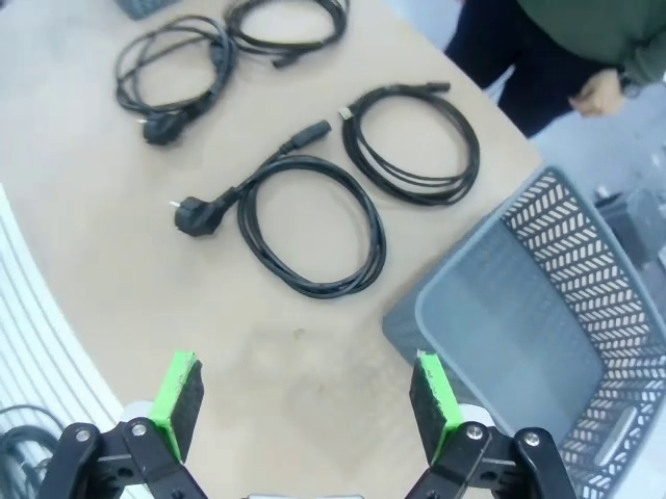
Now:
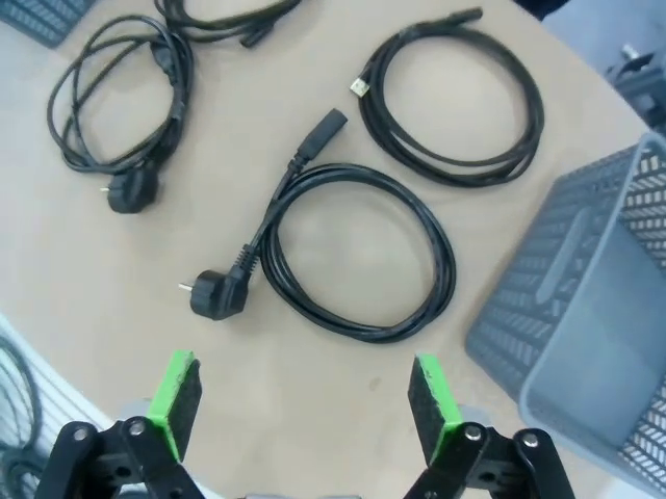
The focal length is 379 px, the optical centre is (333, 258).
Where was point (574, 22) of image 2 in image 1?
[557, 156]
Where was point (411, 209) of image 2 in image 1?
[360, 201]
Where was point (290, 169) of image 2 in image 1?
[281, 149]
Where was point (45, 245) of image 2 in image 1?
[70, 151]
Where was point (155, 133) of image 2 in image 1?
[192, 99]
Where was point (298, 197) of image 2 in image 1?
[280, 171]
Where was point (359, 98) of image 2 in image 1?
[343, 120]
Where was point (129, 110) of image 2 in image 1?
[178, 80]
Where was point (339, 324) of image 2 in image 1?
[283, 269]
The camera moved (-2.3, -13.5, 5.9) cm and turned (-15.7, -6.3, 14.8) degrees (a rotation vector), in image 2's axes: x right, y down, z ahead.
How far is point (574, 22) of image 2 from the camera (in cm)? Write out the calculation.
Match in image 1: (557, 156)
Lens distortion: too large to triangulate
Depth by eye ≈ 114.3 cm
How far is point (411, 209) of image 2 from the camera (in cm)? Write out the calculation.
Match in image 1: (360, 201)
Lens distortion: small
With the camera's turn undone = (360, 201) rotated by (15.7, 6.3, -14.8) degrees = (375, 75)
Parallax in y = 75 - 209 = -134 px
Pixels from centre = 75 - 258 = -183 px
Depth = (focal length * move down - pixels from centre * move ahead) / parallax = (379 * (-13.5) - (-183) * 5.9) / (-134) = (-5116.5 - (-1079.7)) / (-134) = -4036.8 / (-134) = 30.1 cm
